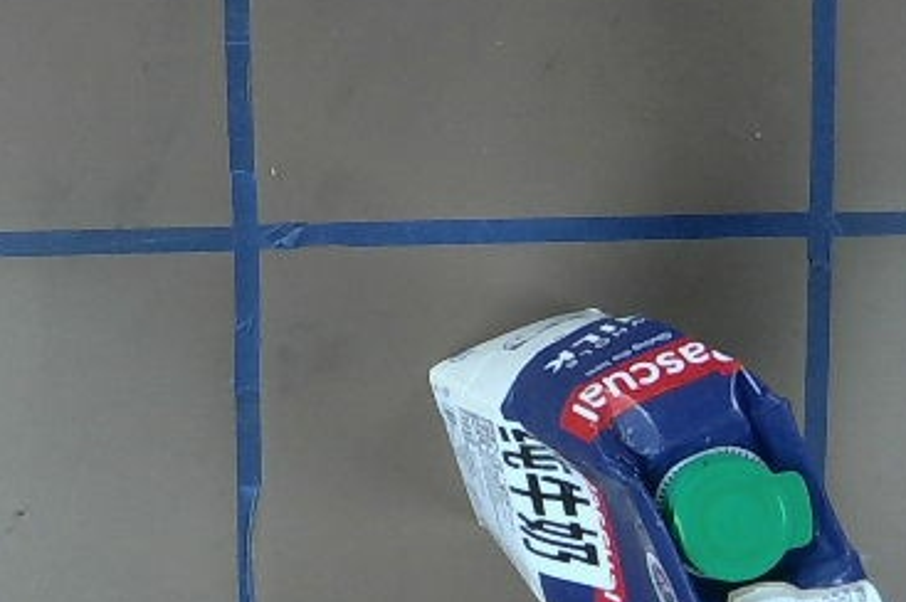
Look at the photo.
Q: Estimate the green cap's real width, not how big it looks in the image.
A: 3.5 centimeters
